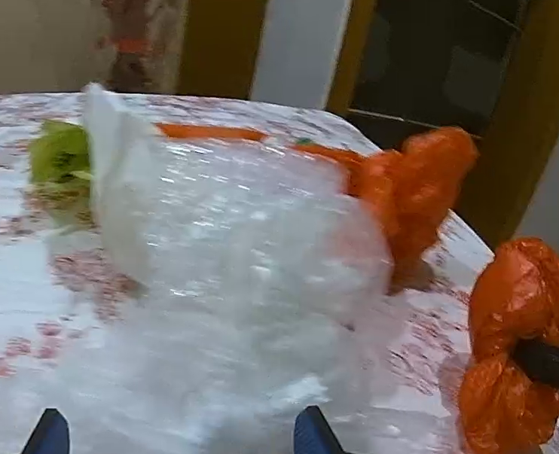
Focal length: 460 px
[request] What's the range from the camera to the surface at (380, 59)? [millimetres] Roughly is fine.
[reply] around 1432 mm
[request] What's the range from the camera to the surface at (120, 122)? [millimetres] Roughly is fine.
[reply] around 204 mm
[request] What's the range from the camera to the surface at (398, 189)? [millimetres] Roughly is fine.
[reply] around 278 mm
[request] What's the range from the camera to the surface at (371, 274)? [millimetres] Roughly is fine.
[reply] around 196 mm
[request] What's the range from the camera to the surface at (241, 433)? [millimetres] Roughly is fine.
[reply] around 132 mm
